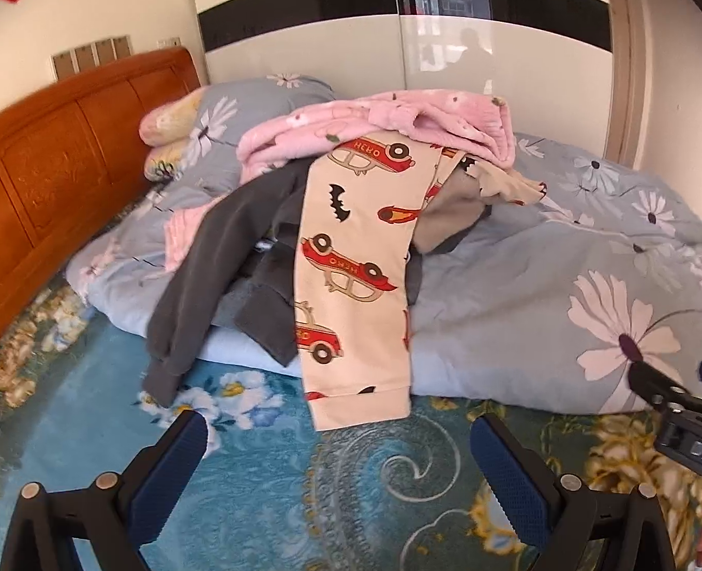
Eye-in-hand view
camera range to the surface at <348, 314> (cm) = 32
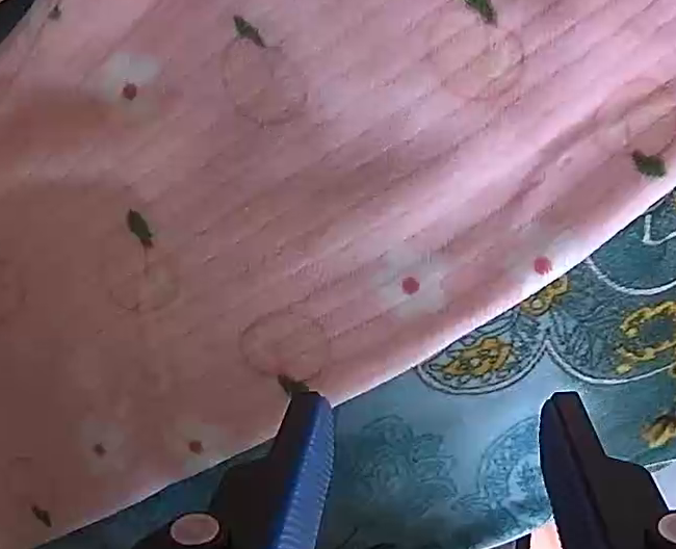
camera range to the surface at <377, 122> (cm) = 27
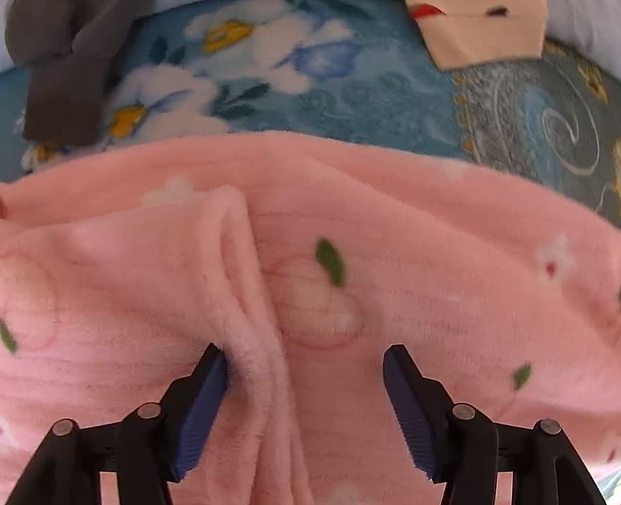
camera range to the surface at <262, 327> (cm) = 11
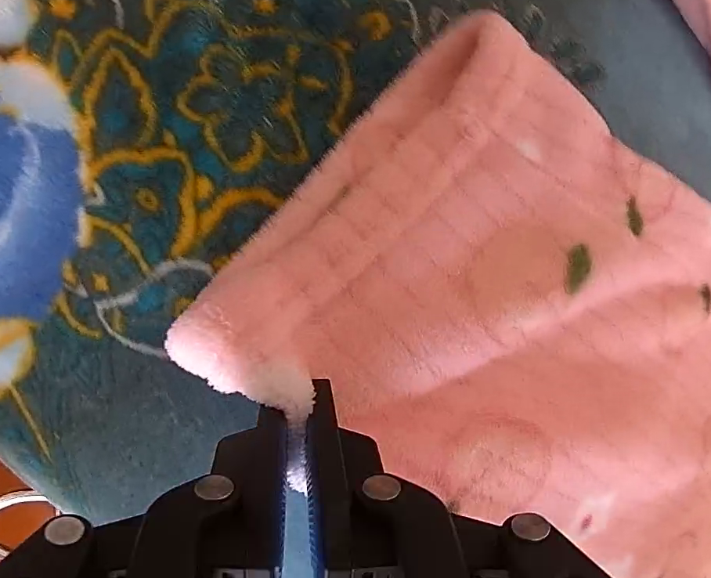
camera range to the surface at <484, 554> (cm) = 7
